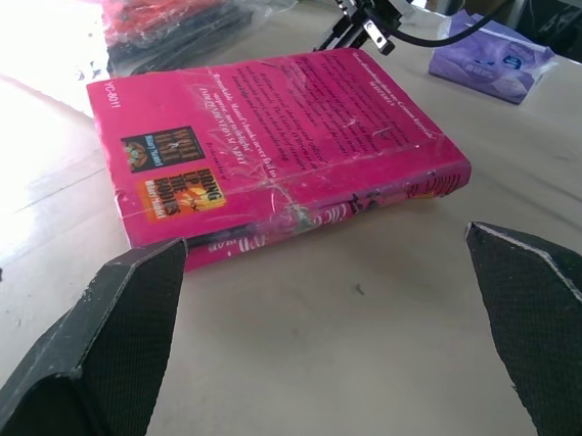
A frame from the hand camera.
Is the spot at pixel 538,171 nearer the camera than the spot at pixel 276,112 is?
No
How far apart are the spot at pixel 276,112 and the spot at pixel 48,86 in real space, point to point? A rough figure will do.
7 inches
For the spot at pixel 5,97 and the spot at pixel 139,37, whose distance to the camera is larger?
The spot at pixel 139,37
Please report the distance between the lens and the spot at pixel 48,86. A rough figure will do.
11 inches
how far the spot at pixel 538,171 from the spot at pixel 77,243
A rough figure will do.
13 inches
